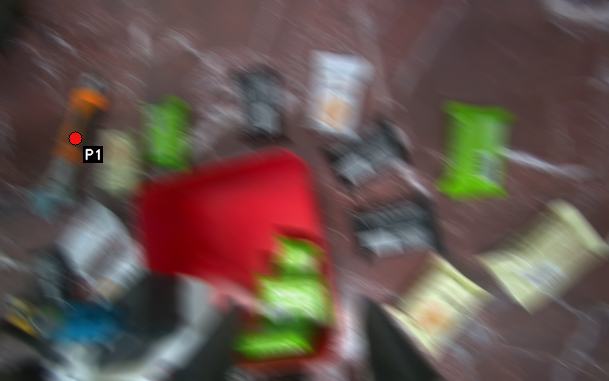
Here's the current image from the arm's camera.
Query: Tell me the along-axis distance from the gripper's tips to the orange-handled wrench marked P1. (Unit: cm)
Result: 22.6 centimeters
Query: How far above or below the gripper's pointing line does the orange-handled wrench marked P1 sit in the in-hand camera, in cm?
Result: up by 1.2 centimeters
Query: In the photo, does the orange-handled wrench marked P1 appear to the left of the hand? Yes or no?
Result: yes
